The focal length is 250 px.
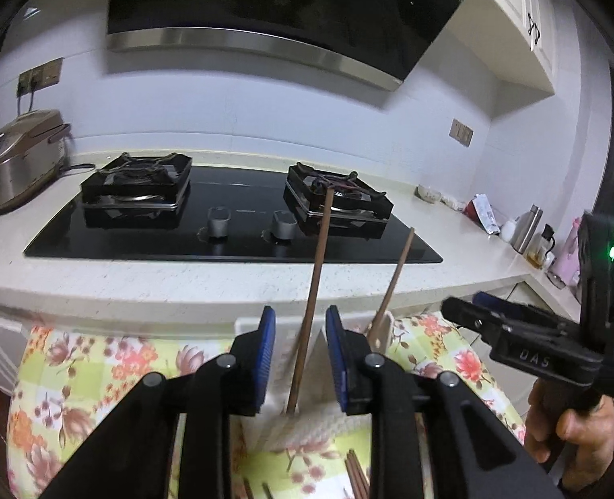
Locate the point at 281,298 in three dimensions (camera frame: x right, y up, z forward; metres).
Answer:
(-0.030, -0.058, 0.291)

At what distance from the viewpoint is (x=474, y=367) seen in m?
0.366

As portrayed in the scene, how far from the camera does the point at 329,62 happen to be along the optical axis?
0.571m

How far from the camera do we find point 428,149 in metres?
0.937

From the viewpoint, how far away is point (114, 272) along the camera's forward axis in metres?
0.243

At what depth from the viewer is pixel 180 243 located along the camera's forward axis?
32.5 cm

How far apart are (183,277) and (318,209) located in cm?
31.2

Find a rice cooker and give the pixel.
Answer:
[20, 157]

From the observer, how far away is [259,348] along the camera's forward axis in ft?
0.294

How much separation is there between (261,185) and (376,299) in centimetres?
40.1

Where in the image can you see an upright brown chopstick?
(316, 278)

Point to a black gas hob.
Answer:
(229, 214)

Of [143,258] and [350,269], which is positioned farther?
[350,269]

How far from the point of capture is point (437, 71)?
2.387 feet

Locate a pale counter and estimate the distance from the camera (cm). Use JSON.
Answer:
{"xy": [181, 278], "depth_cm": 27.3}

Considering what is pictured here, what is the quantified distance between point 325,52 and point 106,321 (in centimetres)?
78.5

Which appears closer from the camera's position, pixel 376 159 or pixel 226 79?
pixel 226 79

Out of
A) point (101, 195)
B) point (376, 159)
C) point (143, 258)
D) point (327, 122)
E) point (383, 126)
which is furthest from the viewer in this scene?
point (376, 159)

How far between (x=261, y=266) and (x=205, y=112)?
1.924 ft

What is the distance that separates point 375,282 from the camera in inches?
14.36

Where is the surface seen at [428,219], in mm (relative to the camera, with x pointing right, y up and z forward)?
(399, 98, 742)
